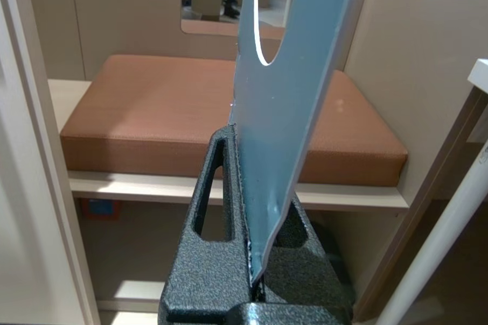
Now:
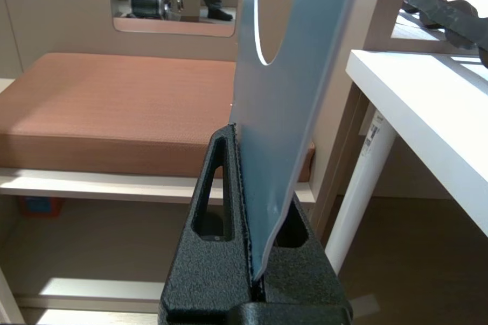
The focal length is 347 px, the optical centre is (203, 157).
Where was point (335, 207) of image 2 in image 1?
[430, 213]
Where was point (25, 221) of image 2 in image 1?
[87, 223]
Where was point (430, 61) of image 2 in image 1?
out of view
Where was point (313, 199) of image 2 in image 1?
[405, 204]
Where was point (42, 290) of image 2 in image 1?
[116, 293]
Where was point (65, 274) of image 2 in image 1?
[135, 277]
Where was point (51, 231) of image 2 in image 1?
[115, 233]
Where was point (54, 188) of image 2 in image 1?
[152, 193]
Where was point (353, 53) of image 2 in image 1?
[480, 61]
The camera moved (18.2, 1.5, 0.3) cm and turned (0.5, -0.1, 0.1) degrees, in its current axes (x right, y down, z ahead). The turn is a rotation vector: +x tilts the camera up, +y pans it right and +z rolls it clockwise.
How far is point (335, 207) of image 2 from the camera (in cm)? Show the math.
Match in image 1: (430, 213)
Lens distortion: small
With the camera's turn undone = (430, 213) rotated by (-0.5, 0.1, -0.1) degrees = (431, 216)
Parallax in x = 431 - 335 = 96 px
Pixels from centre = 431 - 203 = 228 px
Depth = (focal length × move right - pixels from centre × move ahead) / parallax = (347 × 18.2 - 228 × 0.3) / 96 = (6315.4 - 68.4) / 96 = 6247 / 96 = 65.1 cm
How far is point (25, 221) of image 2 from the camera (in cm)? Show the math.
Match in image 1: (87, 223)
Lens distortion: small
With the camera's turn undone = (87, 223) rotated by (-0.5, 0.1, -0.1) degrees = (88, 226)
Parallax in x = 88 - 25 = 63 px
Pixels from centre = 88 - 203 = -115 px
Depth = (focal length × move right - pixels from centre × move ahead) / parallax = (347 × 18.2 - (-115) × 0.3) / 63 = (6315.4 - (-34.5)) / 63 = 6349.9 / 63 = 100.8 cm
